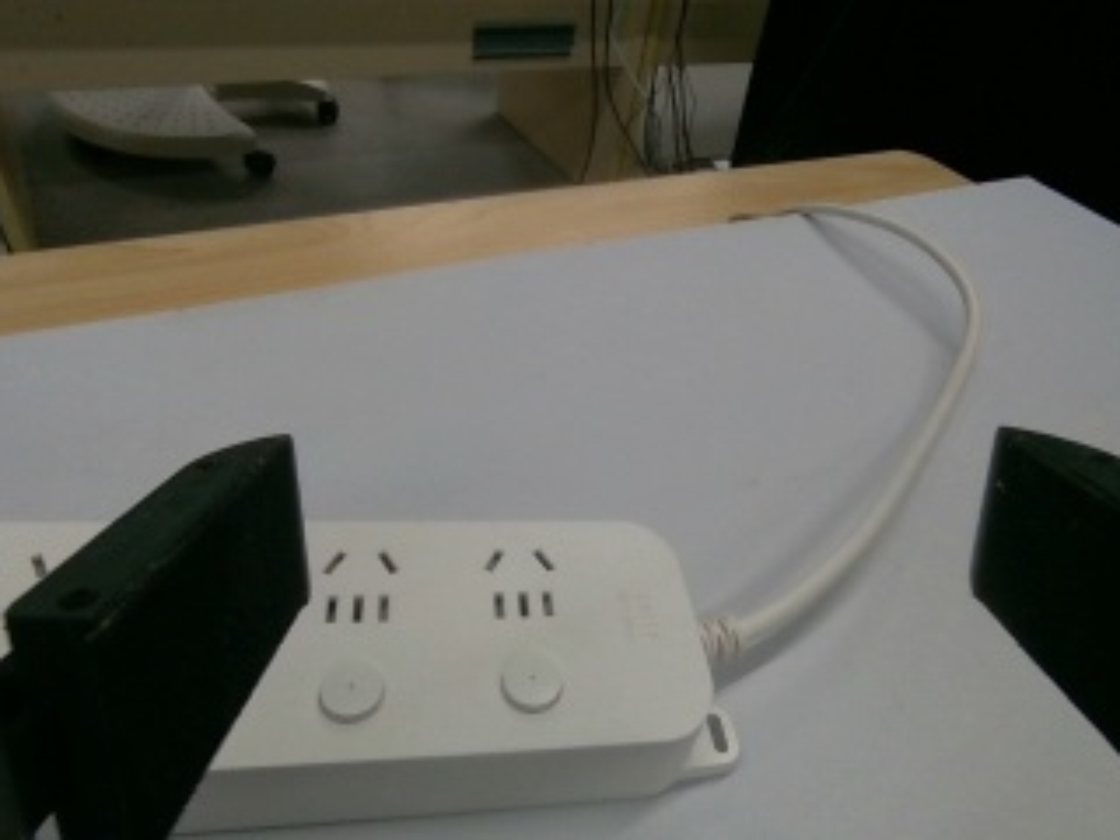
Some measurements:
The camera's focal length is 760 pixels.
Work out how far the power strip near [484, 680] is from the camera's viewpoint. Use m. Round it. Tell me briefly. The range from the camera to the power strip near [484, 680] is 0.18 meters.
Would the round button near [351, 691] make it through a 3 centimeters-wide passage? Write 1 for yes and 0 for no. 1
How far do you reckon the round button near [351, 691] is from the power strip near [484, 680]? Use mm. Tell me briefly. From the round button near [351, 691] to the power strip near [484, 680] it is 31 millimeters.
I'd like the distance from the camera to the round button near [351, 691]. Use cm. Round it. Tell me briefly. Measured from the camera, the round button near [351, 691] is 17 centimeters away.
